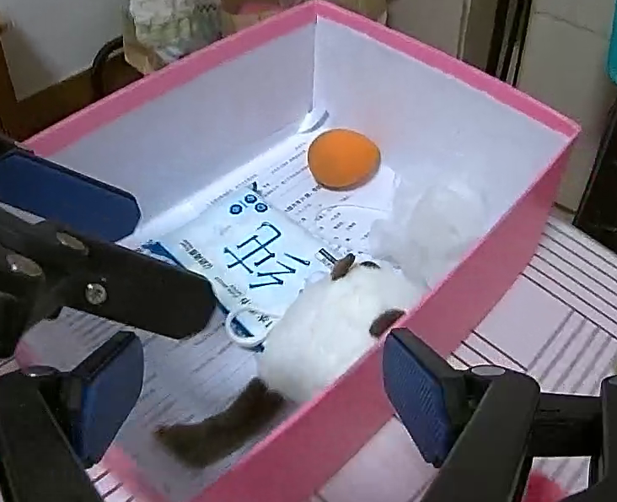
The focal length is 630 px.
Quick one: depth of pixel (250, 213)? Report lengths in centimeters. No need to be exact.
38 centimeters
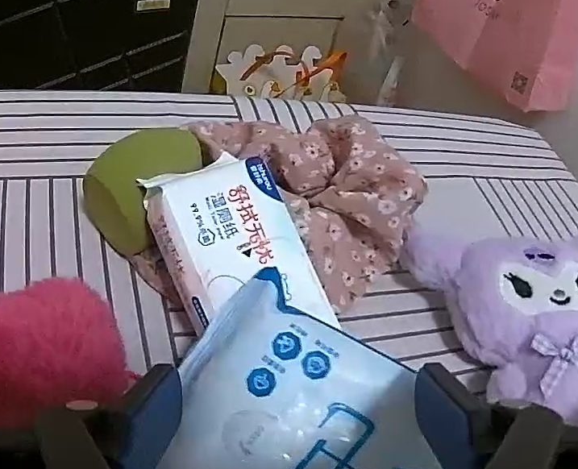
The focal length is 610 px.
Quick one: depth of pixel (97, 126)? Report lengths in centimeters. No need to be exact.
26 centimeters
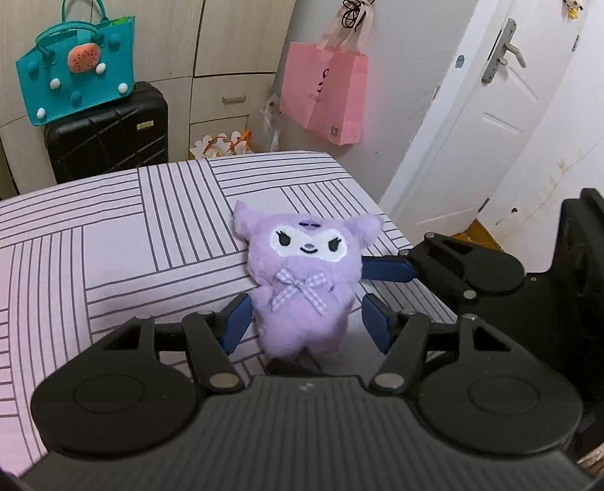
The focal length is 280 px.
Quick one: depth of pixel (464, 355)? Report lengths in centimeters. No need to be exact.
6 centimeters
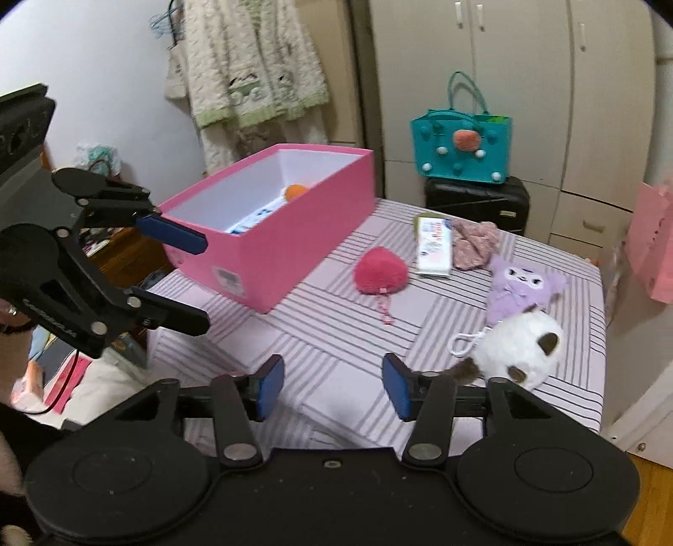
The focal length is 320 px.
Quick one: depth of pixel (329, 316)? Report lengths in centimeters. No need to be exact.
34 centimeters
